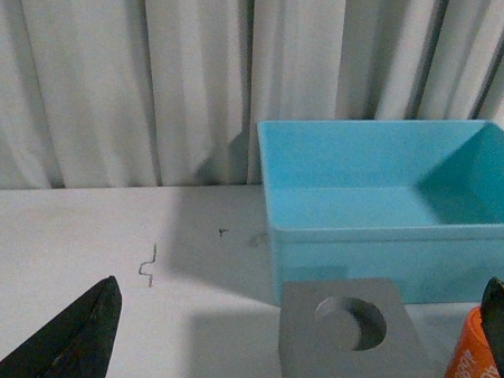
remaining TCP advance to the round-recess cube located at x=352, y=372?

Close to 10.7 cm.

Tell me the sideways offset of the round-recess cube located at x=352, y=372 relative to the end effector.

For the round-recess cube located at x=352, y=372: 5.5 cm right.

